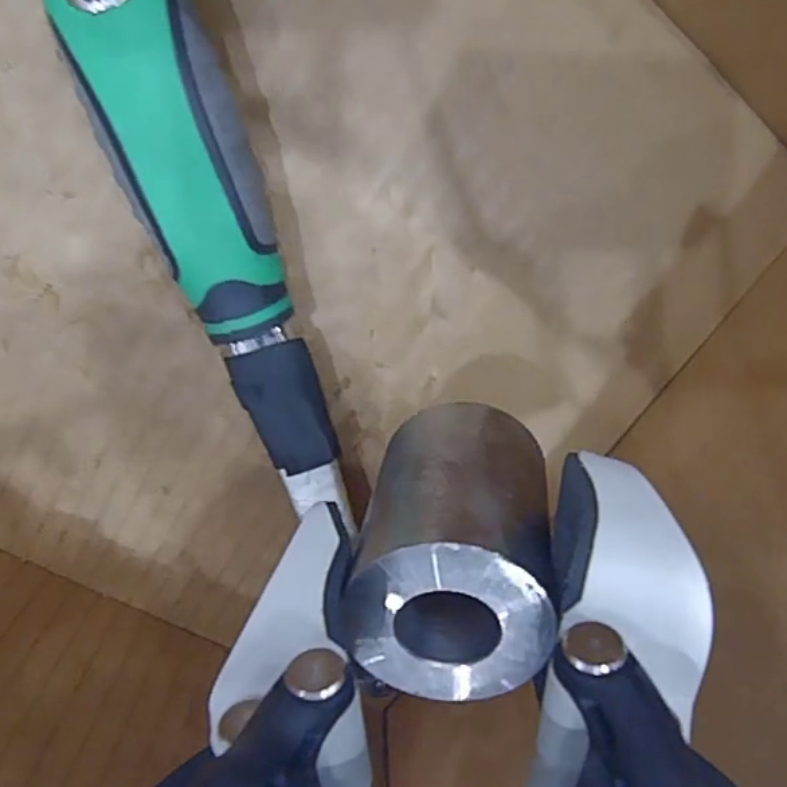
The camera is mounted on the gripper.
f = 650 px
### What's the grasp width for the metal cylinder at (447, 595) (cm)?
3 centimeters.

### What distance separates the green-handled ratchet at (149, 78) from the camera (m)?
0.13 meters.

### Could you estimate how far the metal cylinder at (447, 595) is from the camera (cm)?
11 centimeters.

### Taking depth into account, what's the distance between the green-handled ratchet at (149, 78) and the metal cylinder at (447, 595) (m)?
0.12 meters.

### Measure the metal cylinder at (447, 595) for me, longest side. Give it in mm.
55 millimeters.

